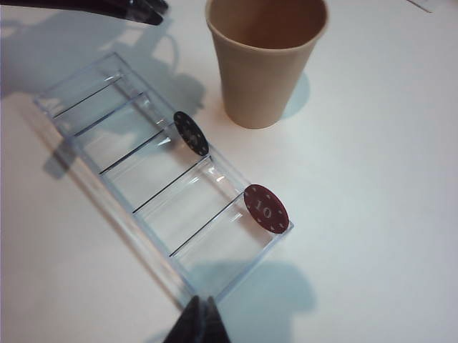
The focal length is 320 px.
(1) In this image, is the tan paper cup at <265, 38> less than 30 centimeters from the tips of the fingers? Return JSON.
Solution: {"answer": true}
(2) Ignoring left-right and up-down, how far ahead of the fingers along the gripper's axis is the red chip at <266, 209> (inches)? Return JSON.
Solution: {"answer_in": 4.2}
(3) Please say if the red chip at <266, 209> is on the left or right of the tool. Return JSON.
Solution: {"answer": "right"}
